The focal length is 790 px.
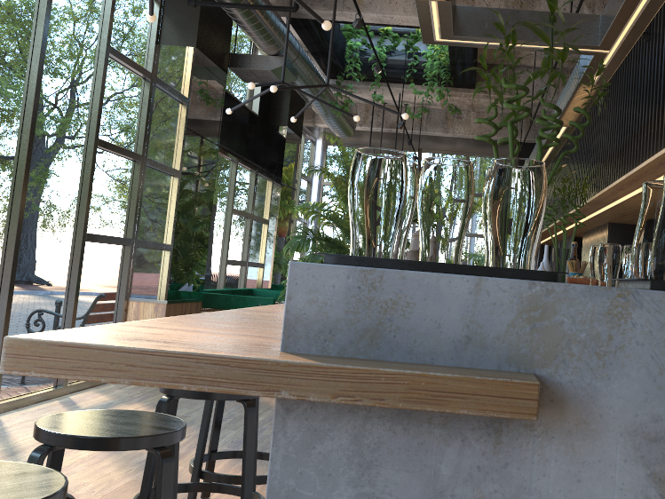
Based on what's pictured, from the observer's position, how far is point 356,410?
1319 mm

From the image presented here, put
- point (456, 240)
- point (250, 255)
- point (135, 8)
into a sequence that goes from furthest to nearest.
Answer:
point (250, 255), point (135, 8), point (456, 240)

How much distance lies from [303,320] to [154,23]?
23.7ft

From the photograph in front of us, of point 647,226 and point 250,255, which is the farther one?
point 250,255

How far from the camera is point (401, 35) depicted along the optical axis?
11758mm

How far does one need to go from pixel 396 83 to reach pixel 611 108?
5577 millimetres

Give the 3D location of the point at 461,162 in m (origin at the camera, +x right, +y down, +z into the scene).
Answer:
(0.23, -0.15, 1.39)

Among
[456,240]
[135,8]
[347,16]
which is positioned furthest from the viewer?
[347,16]

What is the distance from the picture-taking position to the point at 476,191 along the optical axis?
15562 mm

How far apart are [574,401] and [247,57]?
8.06m

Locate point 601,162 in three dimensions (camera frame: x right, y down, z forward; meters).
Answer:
(2.39, -0.77, 6.78)

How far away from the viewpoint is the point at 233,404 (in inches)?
273

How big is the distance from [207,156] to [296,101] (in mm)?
3984

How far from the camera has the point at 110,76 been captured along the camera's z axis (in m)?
7.24

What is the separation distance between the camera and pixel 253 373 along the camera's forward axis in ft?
4.03

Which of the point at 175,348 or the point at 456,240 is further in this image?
the point at 456,240

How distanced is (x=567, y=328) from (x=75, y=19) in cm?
615

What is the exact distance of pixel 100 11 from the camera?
6940 mm

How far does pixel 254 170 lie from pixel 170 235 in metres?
4.08

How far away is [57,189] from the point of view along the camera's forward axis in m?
6.58

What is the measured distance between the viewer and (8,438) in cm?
528

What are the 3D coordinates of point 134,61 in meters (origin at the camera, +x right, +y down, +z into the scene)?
(-1.82, -1.75, 7.53)
